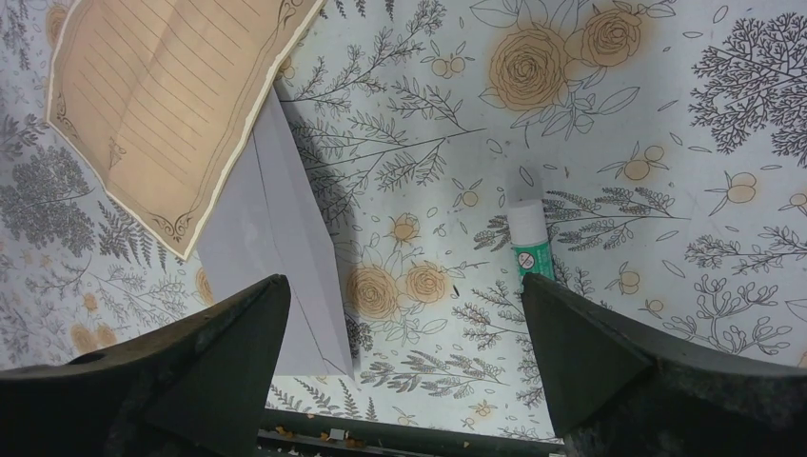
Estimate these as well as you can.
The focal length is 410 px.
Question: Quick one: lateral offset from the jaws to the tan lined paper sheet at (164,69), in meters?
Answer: My estimate is 0.175 m to the left.

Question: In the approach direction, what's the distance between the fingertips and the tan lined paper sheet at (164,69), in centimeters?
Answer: 19.8 cm.

